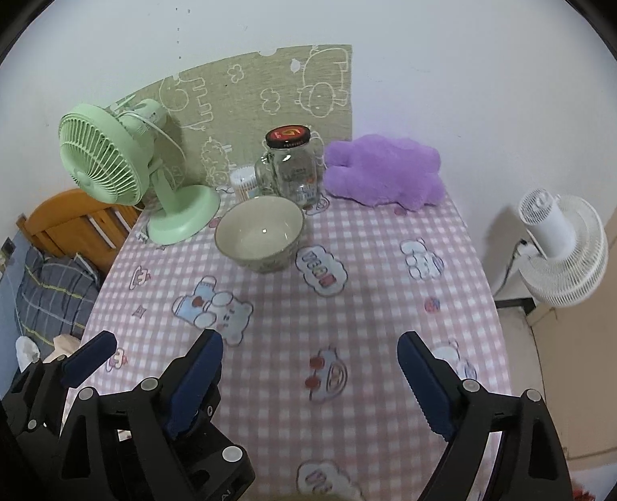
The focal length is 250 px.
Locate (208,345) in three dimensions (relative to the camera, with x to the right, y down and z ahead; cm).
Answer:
(-4.4, 4.1, 9.7)

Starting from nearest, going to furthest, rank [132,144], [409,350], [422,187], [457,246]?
[409,350]
[132,144]
[457,246]
[422,187]

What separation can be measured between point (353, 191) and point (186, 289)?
32.6cm

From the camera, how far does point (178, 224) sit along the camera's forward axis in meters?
0.43

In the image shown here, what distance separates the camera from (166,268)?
391mm

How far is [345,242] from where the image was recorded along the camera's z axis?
39.1cm

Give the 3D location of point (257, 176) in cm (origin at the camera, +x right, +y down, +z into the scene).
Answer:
(-8.7, -12.8, 40.9)

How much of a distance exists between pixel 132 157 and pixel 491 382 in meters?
0.56

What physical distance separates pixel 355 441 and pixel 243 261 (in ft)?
0.82

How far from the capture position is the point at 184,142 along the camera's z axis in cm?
45.3

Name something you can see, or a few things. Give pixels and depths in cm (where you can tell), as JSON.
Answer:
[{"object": "white fan", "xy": [560, 249]}, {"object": "beige bowl", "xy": [259, 237], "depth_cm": 37.5}]

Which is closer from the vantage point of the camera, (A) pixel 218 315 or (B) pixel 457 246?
(A) pixel 218 315

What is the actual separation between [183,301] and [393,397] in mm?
325

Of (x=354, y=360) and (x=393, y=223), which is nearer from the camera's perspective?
(x=354, y=360)

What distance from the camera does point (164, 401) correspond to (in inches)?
2.43

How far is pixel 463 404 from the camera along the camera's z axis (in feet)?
0.19

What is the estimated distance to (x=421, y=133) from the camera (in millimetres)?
419

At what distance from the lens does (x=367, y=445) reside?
0.660ft
